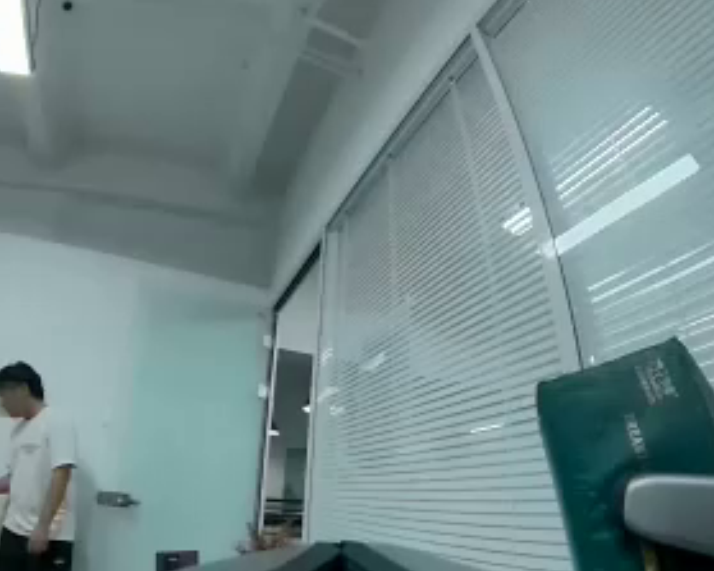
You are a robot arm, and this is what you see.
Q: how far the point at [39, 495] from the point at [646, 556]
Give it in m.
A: 2.23
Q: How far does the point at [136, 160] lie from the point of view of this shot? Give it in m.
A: 2.92
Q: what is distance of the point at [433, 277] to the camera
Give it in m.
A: 1.06
